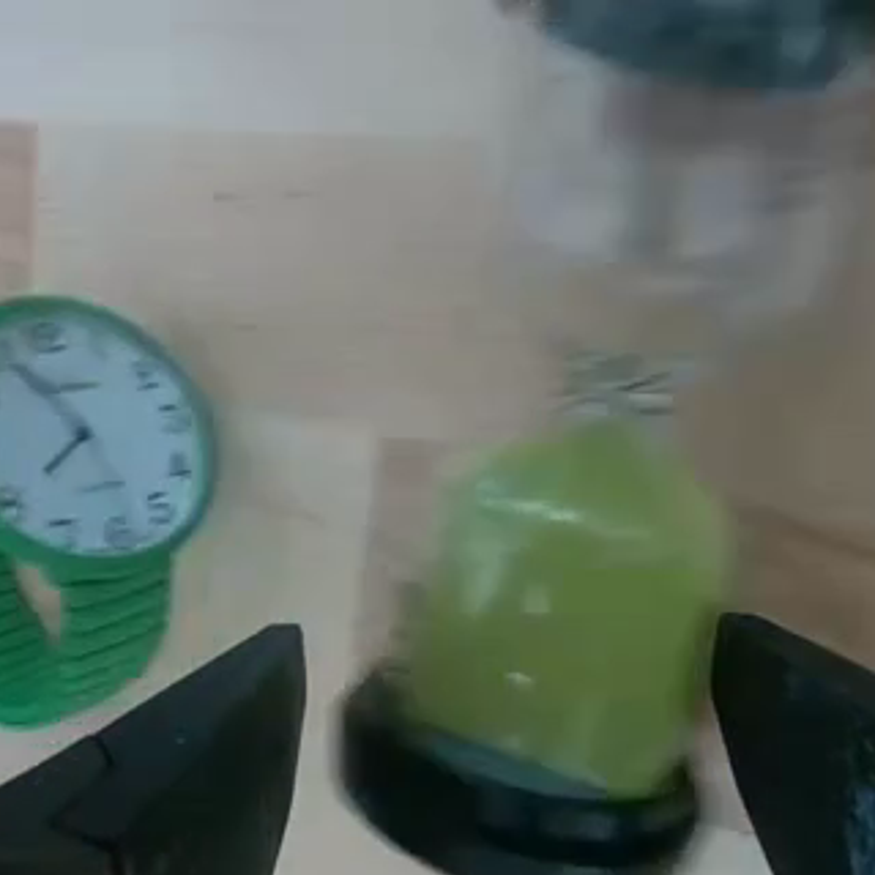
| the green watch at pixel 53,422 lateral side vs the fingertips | left |
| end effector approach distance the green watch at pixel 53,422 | 2.5 cm |
